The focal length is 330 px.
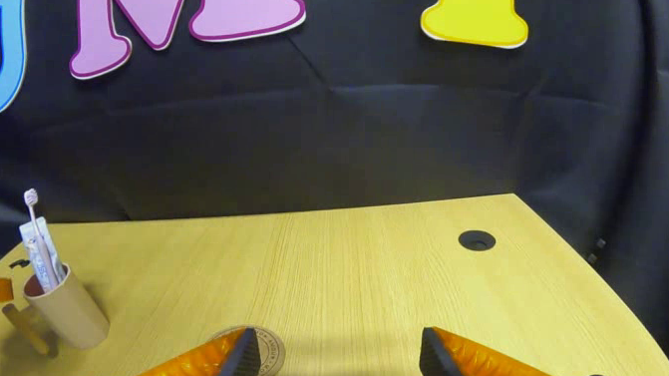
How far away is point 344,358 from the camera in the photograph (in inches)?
10.41

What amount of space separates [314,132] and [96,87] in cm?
36.5

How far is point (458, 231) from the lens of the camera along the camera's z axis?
44.8 cm

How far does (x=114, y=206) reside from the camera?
542mm

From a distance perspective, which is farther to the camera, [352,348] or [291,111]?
[291,111]

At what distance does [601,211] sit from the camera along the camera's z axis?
475 mm

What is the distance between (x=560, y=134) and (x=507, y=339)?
41.3 cm

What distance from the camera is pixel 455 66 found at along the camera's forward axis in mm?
407

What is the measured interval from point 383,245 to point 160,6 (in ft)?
1.619

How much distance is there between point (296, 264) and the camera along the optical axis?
1.381 feet

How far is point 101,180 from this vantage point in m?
0.493

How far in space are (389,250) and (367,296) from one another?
0.099 m

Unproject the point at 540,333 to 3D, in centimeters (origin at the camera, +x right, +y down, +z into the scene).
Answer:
(21.0, 16.5, 24.4)

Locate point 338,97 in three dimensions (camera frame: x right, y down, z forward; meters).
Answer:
(0.006, -0.145, 0.436)

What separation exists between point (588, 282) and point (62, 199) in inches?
36.96

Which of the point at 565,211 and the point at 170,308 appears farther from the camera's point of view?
the point at 565,211

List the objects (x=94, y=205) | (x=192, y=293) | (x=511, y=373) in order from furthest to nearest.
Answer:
(x=94, y=205) → (x=192, y=293) → (x=511, y=373)

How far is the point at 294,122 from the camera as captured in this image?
458 millimetres

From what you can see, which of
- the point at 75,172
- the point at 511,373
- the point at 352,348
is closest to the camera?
the point at 511,373

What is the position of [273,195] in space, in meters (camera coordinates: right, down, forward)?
(-0.103, 0.015, 0.540)

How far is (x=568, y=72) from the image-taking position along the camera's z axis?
387 millimetres

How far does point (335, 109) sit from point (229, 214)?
0.954 ft

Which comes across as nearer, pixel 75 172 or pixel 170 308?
pixel 170 308
